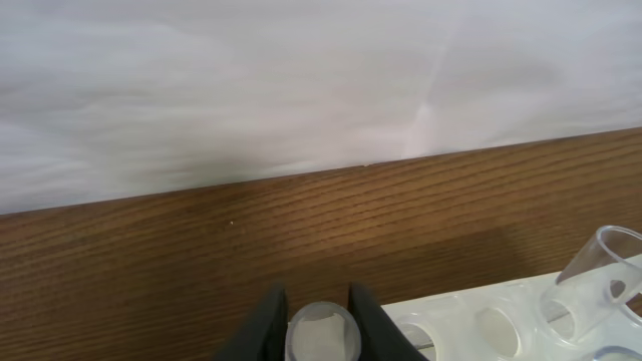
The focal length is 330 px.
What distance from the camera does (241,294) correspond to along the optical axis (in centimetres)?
20.9

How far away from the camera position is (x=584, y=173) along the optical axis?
282 millimetres

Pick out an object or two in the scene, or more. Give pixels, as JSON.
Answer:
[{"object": "test tube", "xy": [321, 324]}]

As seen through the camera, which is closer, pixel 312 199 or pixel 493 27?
pixel 493 27

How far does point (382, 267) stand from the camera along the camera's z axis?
22.3cm

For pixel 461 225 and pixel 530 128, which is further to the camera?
pixel 530 128

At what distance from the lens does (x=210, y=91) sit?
7.93 inches

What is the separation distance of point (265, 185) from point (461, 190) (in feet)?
0.53

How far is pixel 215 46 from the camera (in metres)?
0.18

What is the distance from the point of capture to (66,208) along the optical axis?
0.812ft

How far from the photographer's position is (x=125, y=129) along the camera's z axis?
8.30 inches

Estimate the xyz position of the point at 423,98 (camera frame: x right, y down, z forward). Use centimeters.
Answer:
(8.0, -6.1, 23.9)

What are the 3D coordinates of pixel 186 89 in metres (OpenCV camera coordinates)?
(-0.079, -0.056, 0.197)

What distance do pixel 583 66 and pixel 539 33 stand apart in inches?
2.53

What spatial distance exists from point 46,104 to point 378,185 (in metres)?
0.23

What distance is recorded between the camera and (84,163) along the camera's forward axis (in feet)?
0.74

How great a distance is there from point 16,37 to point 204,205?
143mm

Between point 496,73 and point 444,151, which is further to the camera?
point 444,151
